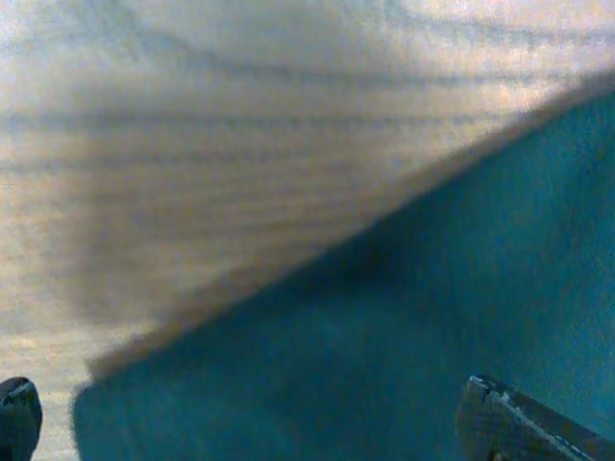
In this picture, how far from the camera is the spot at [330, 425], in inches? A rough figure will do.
It's about 6 in away.

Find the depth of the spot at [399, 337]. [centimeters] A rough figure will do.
Approximately 16 cm.

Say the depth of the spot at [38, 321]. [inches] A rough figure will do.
The depth is 6 in.

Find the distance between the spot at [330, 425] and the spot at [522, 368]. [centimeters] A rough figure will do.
My estimate is 7 cm.

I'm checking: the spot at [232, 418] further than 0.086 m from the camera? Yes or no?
Yes.

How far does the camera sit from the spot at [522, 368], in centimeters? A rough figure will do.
16 cm or so.

